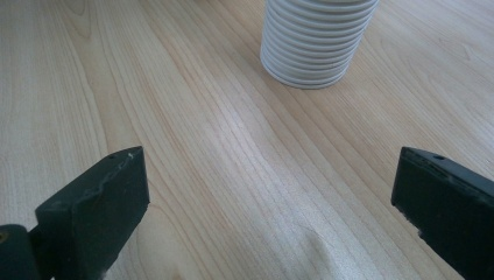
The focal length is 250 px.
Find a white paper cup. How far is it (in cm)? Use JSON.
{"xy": [312, 32], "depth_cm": 15.5}
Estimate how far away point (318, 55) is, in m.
0.169
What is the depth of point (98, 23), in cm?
23.5
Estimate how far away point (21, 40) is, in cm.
22.1
